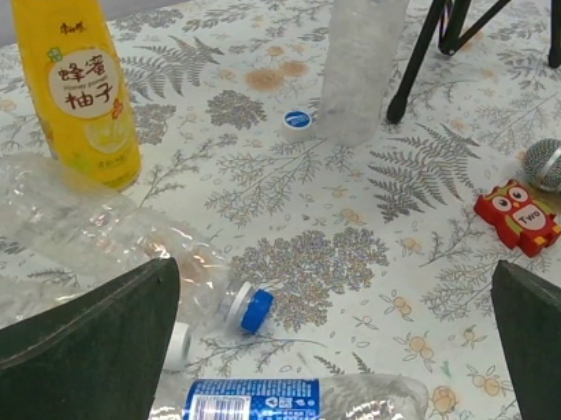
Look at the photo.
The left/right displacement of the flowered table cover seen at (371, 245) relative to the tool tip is 2.6 cm right.
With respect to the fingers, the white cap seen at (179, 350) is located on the left.
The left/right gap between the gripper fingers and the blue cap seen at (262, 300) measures 5.4 cm left.
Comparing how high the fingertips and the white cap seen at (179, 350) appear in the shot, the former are higher.
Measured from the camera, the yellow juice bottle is 35.6 cm away.
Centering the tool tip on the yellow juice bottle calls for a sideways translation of 18.1 cm left.
